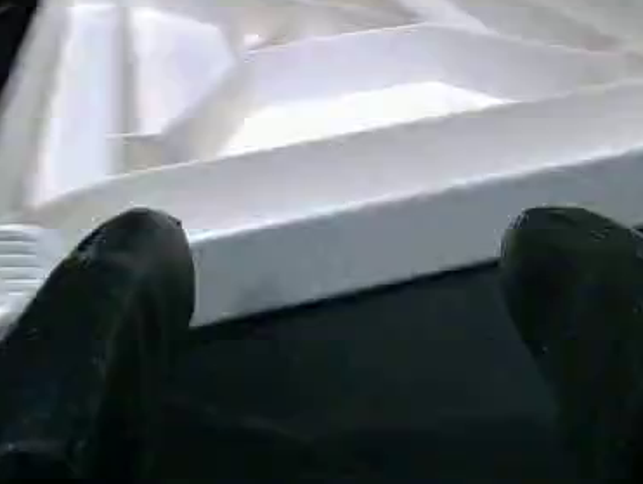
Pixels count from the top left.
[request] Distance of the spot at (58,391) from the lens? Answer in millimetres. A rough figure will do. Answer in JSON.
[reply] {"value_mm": 63}
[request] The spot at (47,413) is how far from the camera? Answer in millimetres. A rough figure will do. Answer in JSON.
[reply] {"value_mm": 61}
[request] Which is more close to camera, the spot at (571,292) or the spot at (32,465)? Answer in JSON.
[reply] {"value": "spot at (32,465)"}
